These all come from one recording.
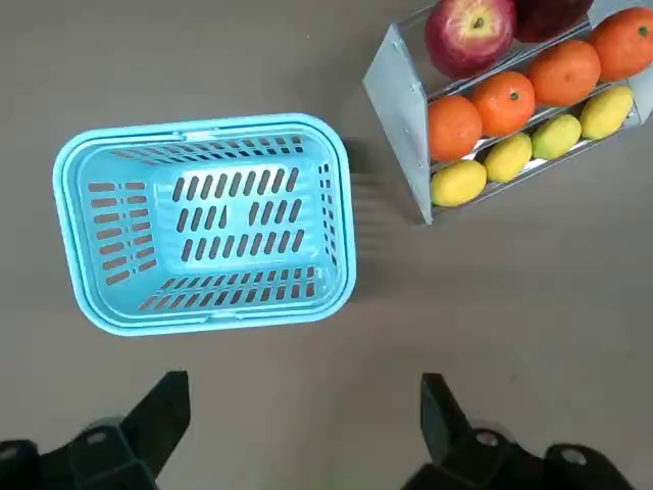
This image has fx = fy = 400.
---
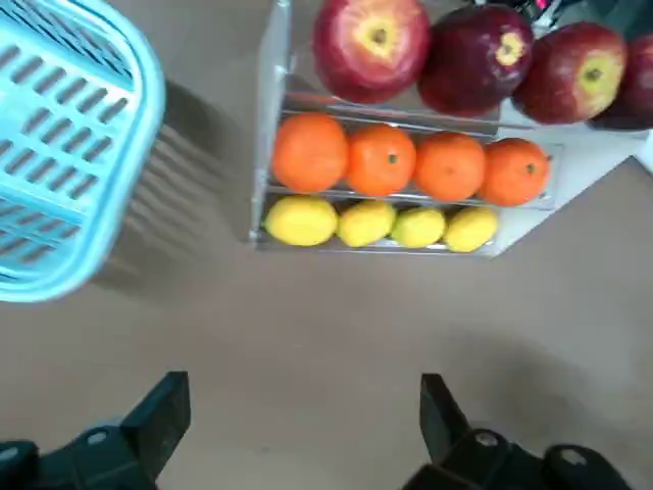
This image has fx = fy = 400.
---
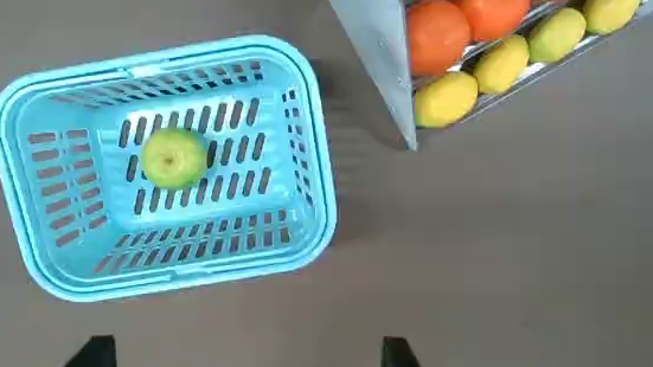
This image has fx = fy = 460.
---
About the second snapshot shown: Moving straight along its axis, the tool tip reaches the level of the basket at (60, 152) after 29.6 cm.
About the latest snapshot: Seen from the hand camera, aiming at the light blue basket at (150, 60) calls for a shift up.
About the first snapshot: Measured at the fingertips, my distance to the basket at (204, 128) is 34.5 cm.
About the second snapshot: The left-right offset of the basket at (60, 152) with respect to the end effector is 29.7 cm left.
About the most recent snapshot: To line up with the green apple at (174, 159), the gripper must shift left.
